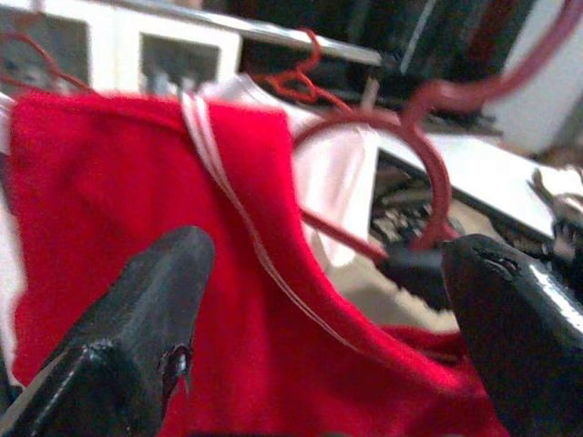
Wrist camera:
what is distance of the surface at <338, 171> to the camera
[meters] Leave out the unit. 0.716
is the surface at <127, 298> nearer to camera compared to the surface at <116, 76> Yes.
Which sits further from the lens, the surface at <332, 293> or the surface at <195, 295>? surface at <332, 293>
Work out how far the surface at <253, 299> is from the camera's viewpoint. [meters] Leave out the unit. 0.177
